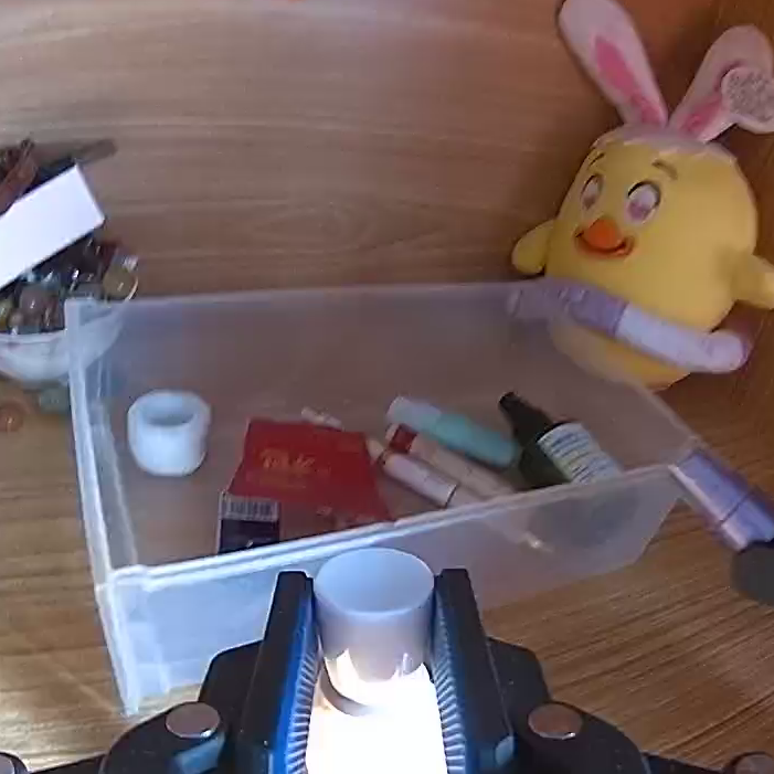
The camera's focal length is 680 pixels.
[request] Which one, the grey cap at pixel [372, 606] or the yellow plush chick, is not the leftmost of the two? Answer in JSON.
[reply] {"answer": "the yellow plush chick"}
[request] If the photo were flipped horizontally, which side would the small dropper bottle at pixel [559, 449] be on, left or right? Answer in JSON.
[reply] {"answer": "left"}
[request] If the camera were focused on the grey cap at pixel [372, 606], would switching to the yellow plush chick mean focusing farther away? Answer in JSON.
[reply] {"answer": "yes"}
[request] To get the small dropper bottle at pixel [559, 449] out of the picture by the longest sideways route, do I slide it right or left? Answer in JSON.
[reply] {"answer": "left"}
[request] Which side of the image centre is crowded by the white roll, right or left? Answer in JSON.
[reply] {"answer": "left"}
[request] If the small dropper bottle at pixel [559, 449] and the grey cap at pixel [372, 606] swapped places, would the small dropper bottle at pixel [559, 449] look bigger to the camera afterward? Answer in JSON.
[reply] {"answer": "yes"}
